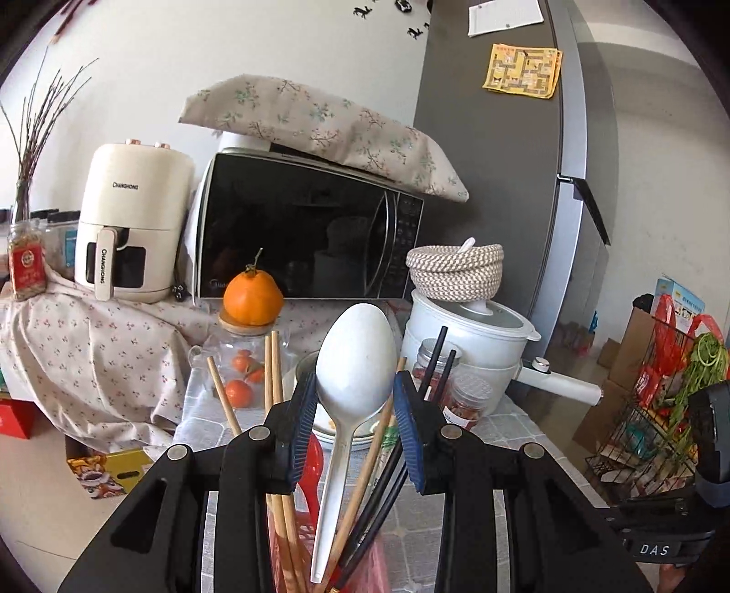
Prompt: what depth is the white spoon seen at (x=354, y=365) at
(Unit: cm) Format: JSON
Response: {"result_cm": 11.7}

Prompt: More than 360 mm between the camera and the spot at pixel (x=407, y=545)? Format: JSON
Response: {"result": false}

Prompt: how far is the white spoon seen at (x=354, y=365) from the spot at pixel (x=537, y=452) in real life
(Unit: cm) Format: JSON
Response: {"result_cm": 7.9}

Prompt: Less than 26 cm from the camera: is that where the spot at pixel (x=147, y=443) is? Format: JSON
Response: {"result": false}

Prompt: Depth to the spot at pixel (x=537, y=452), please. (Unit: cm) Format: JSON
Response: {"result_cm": 6.0}

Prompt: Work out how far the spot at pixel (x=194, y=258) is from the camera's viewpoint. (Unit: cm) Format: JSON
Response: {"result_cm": 40.3}

